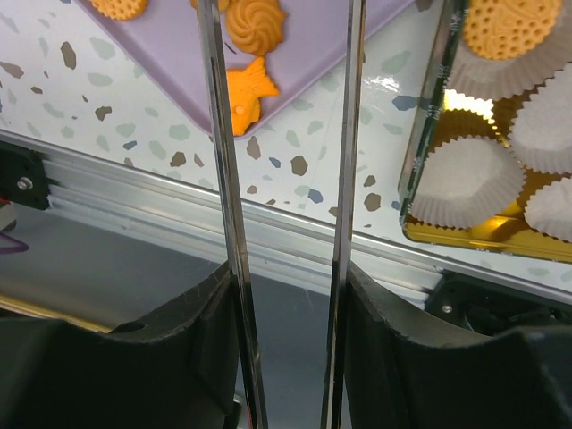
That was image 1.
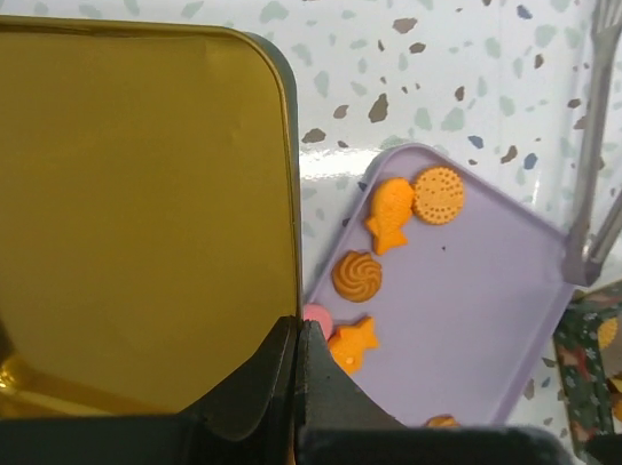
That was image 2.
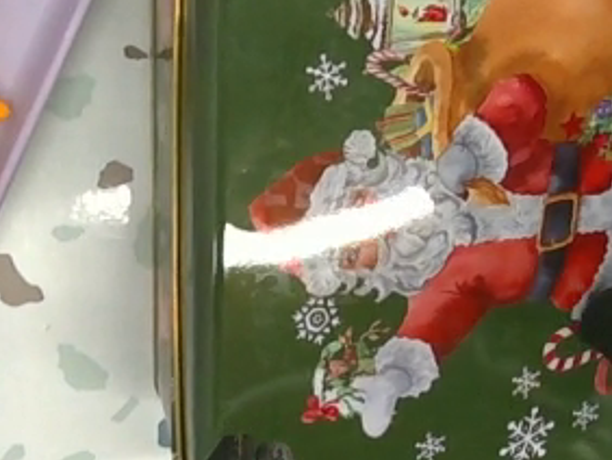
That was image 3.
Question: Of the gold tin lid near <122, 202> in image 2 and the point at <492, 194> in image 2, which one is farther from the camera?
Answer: the point at <492, 194> in image 2

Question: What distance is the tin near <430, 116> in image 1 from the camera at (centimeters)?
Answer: approximately 20.4 centimeters

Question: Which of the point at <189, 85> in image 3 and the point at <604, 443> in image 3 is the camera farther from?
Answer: the point at <604, 443> in image 3

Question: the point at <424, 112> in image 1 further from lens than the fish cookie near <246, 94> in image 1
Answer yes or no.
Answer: no

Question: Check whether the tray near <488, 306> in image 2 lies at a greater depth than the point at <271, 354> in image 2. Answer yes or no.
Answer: yes

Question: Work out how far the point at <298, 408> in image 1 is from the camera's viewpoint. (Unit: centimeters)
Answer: approximately 54.4 centimeters

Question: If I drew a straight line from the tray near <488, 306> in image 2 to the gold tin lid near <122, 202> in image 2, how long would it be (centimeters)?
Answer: approximately 33.1 centimeters

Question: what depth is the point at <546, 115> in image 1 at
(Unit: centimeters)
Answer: approximately 21.4 centimeters

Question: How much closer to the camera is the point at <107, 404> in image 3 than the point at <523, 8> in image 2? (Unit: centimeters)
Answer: 12.1 centimeters

